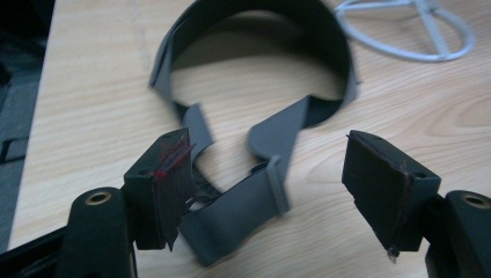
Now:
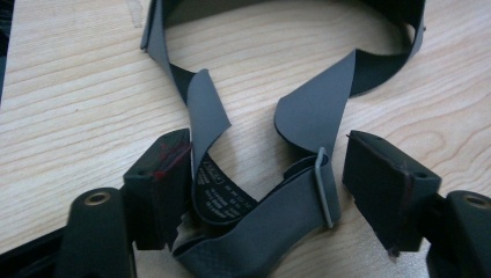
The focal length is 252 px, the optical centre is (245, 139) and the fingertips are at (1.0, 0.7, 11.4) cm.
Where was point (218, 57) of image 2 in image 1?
[209, 95]
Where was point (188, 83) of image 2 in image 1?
[184, 112]
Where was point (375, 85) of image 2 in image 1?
[322, 120]
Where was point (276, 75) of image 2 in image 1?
[251, 110]
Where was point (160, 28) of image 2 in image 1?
[167, 69]
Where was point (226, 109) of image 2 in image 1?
[213, 133]
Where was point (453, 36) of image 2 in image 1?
[383, 89]
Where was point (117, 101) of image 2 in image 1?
[127, 123]
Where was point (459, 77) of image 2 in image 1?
[385, 117]
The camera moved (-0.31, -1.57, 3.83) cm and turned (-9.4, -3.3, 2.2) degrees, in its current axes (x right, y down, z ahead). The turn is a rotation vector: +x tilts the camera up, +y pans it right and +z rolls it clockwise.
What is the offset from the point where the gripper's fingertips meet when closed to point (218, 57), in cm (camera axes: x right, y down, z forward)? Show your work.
In image 1: (209, 95)
Lens distortion: small
With the camera's turn undone = (209, 95) rotated by (9.4, 3.3, -2.2) degrees = (220, 52)
Disparity in y = 52 − 57 = -5 px, too small to triangulate
Depth by eye ≈ 14.7 cm
Right of the camera = (x − centre x) × depth / focal length = (218 − 245) × 14.7 / 252 = -1.6 cm
Down from the camera = (y − centre y) × depth / focal length = (57 − 139) × 14.7 / 252 = -4.8 cm
Offset = (right, down, depth) − fingertips = (-1.6, -4.8, 14.7) − (1.0, 0.7, 11.4) = (-2.6, -5.5, 3.3) cm
Would the fingertips close on that exact spot? no
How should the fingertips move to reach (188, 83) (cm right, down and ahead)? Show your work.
In image 1: (184, 112)
Lens distortion: small
With the camera's turn undone = (184, 112) rotated by (9.4, 3.3, -2.2) degrees = (196, 72)
Disparity in y = 72 − 83 = -11 px
Pixels from centre = 72 − 139 = -67 px
Depth = (focal length × move down − pixels from centre × move ahead) / disparity = (252 × (-1.57) − (-67) × 3.83) / (-11) = (-395.64 − (-256.61)) / (-11) = -139.03 / (-11) = 12.6 cm
Right of the camera = (x − centre x) × depth / focal length = (188 − 245) × 12.6 / 252 = -2.8 cm
Down from the camera = (y − centre y) × depth / focal length = (83 − 139) × 12.6 / 252 = -2.8 cm
Offset = (right, down, depth) − fingertips = (-2.8, -2.8, 12.6) − (1.0, 0.7, 11.4) = (-3.8, -3.5, 1.2) cm
Would the fingertips close on that exact spot? no
